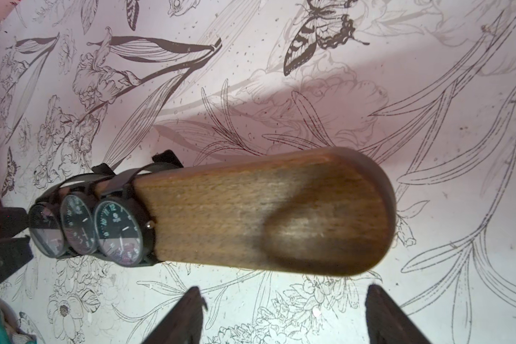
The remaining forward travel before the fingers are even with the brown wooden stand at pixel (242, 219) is 2.8 cm.
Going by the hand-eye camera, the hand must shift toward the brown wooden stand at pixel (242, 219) up.
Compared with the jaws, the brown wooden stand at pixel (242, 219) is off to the left.
